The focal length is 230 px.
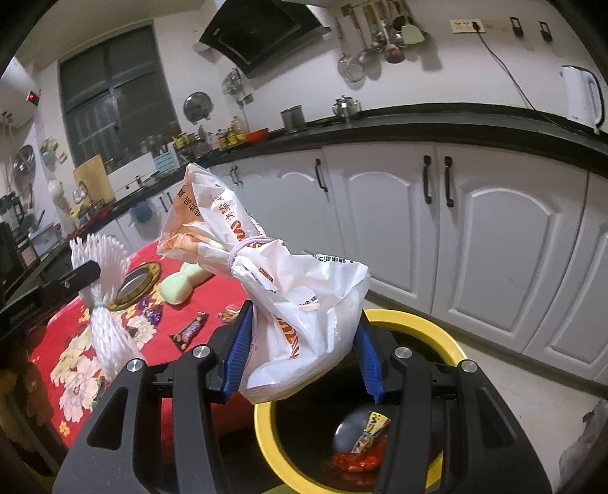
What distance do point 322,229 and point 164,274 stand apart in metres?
0.66

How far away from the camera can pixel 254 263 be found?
11.0 cm

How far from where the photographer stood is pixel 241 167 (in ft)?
4.15

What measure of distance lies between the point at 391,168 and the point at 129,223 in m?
1.67

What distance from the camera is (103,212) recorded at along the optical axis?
1216mm

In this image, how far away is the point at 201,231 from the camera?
13.7 cm

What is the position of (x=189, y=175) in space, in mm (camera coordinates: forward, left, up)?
(137, 75, 49)

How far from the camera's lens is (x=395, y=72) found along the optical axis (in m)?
0.81

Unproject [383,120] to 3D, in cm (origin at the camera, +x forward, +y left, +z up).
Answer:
(64.3, -26.5, 42.0)

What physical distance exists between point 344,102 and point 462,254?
2.991ft

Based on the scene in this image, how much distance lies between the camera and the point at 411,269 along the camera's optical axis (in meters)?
0.71

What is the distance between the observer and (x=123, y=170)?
160.0 cm

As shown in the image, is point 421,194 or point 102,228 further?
point 102,228

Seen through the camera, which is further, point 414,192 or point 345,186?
point 345,186

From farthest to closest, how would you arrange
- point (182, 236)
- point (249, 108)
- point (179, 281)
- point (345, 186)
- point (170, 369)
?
1. point (249, 108)
2. point (345, 186)
3. point (179, 281)
4. point (182, 236)
5. point (170, 369)

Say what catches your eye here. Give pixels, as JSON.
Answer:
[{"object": "yellow packet", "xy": [371, 433]}, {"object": "red wrapper", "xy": [357, 461]}]

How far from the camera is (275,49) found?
1.09 meters

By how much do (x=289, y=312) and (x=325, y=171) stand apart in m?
0.75
